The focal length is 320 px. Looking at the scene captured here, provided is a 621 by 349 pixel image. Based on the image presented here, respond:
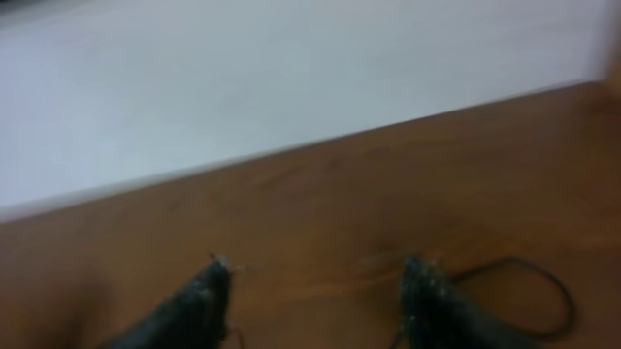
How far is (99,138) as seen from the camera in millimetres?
646

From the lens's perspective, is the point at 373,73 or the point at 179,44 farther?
the point at 373,73

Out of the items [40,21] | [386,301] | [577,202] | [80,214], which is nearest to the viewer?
[386,301]

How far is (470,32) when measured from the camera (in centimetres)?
56.2

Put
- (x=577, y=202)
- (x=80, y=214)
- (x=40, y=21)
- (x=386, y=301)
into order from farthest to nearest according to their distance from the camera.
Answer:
(x=80, y=214) → (x=40, y=21) → (x=577, y=202) → (x=386, y=301)

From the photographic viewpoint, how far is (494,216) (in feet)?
1.50

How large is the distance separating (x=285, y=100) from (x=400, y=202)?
29.4 centimetres

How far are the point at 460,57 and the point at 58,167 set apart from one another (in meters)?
0.86

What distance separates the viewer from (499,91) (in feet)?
2.09

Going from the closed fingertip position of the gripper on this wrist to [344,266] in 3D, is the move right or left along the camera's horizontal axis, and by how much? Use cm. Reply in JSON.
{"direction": "right", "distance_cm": 5.4}

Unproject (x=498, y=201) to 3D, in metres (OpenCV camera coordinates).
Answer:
(0.289, 0.043, 0.475)

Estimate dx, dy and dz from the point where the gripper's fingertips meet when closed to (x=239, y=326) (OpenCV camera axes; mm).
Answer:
(-91, 171, 325)

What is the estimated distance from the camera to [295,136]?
0.68 metres

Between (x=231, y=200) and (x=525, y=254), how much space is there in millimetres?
479

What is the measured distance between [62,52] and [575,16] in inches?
35.61

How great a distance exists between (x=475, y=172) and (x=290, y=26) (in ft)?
1.31

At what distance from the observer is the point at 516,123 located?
23.35 inches

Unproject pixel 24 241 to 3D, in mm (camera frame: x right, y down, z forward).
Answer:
(-595, 145, 656)

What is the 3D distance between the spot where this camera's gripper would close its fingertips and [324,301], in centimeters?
35.2

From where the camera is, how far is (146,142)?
65.9 centimetres

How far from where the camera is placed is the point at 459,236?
1.464 feet

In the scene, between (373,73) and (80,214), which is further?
(80,214)

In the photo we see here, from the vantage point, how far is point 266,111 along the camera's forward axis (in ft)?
2.08

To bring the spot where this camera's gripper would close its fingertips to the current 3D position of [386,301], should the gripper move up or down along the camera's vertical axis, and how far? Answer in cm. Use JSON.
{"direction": "down", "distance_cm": 12.9}

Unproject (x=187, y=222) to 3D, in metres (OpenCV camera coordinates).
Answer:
(-0.225, 0.093, 0.590)

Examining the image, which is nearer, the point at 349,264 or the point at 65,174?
the point at 349,264

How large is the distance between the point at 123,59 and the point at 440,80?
1.938ft
